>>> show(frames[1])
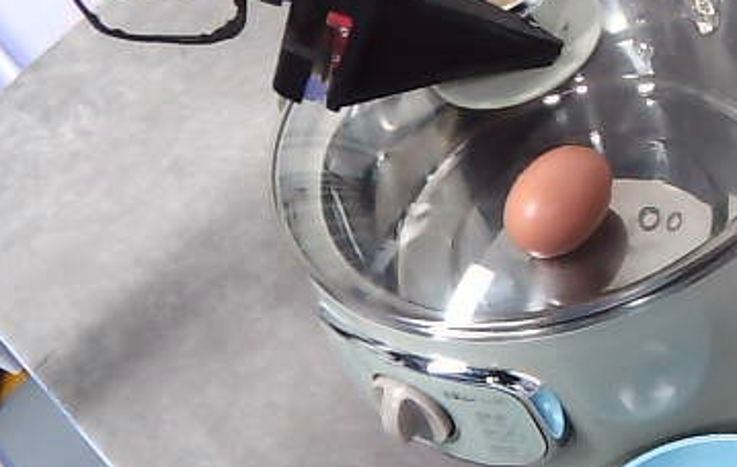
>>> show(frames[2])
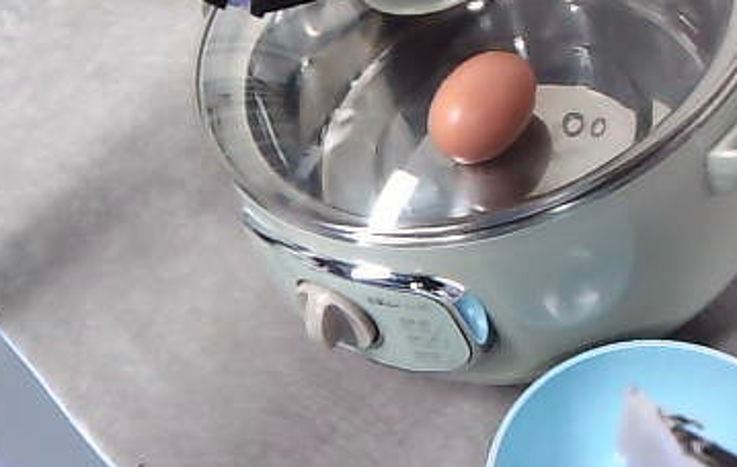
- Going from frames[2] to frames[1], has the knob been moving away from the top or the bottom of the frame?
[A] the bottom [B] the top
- [B] the top
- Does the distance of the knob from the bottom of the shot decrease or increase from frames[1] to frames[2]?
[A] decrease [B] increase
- [B] increase
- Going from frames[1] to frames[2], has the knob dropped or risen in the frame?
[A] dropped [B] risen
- [B] risen
